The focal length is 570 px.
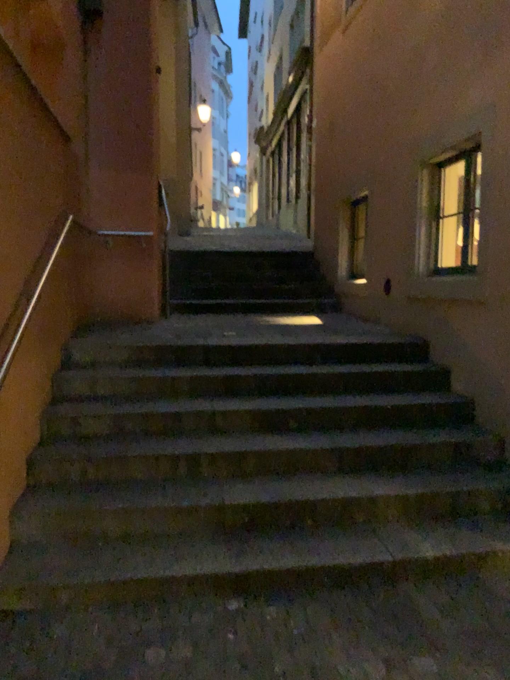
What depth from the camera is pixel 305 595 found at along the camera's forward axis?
255cm

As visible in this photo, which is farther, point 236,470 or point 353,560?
point 236,470

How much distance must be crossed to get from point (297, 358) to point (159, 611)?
7.36 feet

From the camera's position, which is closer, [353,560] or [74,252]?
[353,560]

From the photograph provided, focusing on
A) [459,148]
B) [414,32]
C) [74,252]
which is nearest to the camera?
[459,148]

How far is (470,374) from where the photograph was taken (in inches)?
151

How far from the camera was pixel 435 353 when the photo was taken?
4.34 meters

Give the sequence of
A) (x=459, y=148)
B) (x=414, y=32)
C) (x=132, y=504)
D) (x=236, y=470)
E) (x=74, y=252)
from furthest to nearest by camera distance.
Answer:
1. (x=414, y=32)
2. (x=74, y=252)
3. (x=459, y=148)
4. (x=236, y=470)
5. (x=132, y=504)

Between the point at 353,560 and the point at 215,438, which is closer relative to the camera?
the point at 353,560

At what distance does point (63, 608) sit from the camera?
2365 millimetres

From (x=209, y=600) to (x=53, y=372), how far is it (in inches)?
76.5

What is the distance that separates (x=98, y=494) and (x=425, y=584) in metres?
1.64

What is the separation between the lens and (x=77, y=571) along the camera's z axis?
248 centimetres

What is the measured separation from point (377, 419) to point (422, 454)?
391 millimetres

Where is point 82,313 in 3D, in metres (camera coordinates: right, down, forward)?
(-1.41, -0.16, 4.65)

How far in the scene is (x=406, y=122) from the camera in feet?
15.6

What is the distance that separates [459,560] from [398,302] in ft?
8.52

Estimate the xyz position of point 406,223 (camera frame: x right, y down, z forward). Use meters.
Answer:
(1.31, -0.94, 4.88)

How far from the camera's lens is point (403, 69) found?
4754 mm

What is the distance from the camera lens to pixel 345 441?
11.0ft

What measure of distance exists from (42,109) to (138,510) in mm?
2420

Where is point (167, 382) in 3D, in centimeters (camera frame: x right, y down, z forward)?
(-58, 34, 381)

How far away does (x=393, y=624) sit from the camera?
2.33 m
